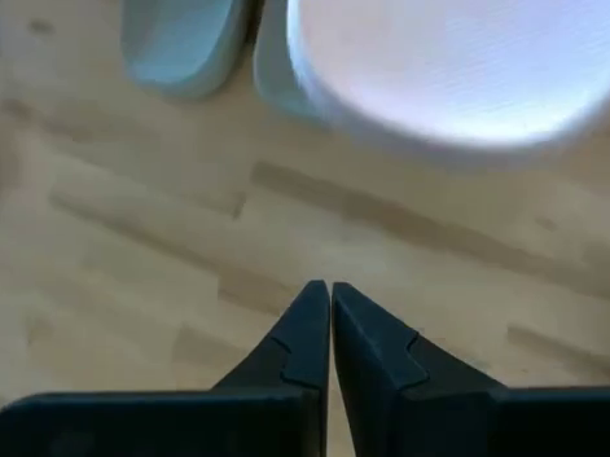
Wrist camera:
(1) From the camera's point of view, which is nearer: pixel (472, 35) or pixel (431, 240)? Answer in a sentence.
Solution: Weighing pixel (472, 35) against pixel (431, 240) for camera distance, the nearer is pixel (472, 35).
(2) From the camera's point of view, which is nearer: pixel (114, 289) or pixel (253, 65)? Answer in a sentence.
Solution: Weighing pixel (114, 289) against pixel (253, 65) for camera distance, the nearer is pixel (253, 65).
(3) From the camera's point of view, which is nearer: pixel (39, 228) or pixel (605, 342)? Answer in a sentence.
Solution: Weighing pixel (39, 228) against pixel (605, 342) for camera distance, the nearer is pixel (605, 342).
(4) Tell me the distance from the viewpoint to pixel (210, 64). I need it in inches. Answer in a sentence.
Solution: The distance from the camera to pixel (210, 64) is 9.9 inches.
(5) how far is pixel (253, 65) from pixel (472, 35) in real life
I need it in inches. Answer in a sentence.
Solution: In the real scene, pixel (472, 35) and pixel (253, 65) are separated by 7.4 inches, point to point.
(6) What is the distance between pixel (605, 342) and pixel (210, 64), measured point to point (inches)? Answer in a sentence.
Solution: A straight line from pixel (605, 342) to pixel (210, 64) would be 11.2 inches long.
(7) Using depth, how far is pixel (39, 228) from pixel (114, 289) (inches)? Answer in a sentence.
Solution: The direct distance between pixel (39, 228) and pixel (114, 289) works out to 3.2 inches.
